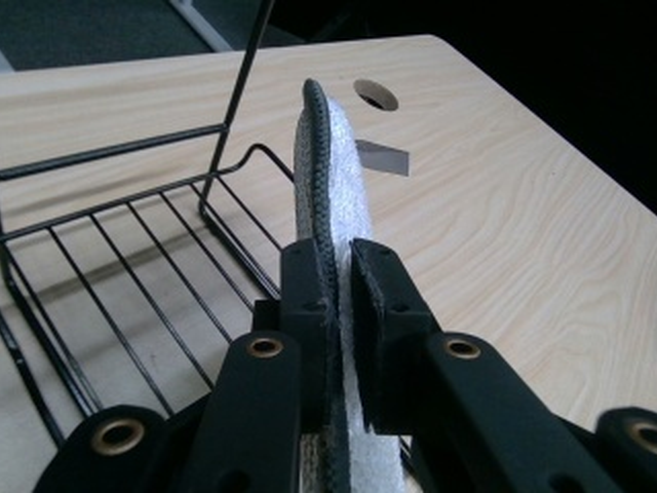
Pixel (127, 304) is 0.0 centimeters above the tabletop.
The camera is 19.6 centimeters above the tabletop.
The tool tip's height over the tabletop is 11.5 centimeters.
